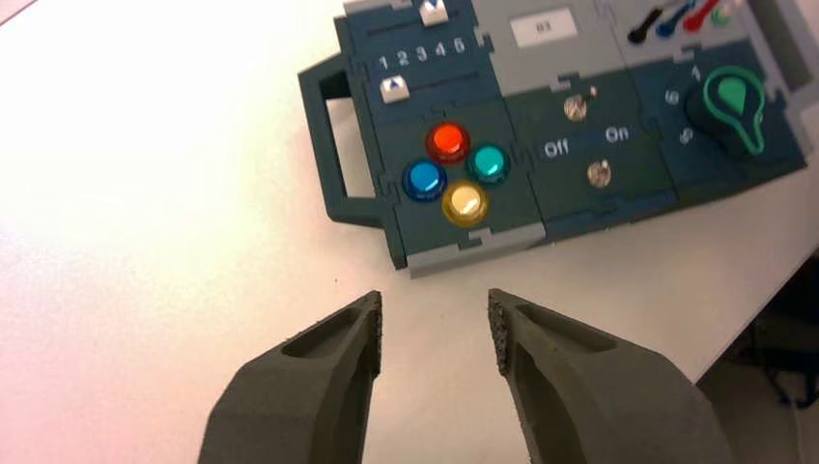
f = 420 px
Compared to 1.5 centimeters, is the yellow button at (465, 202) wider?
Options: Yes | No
Yes

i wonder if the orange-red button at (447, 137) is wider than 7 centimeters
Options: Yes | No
No

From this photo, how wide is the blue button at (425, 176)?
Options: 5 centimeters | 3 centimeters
3 centimeters

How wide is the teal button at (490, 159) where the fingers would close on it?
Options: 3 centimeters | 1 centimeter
3 centimeters

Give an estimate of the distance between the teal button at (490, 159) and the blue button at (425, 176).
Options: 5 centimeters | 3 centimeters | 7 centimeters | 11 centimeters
5 centimeters

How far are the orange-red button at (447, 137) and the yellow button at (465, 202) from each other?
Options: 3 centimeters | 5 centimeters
5 centimeters

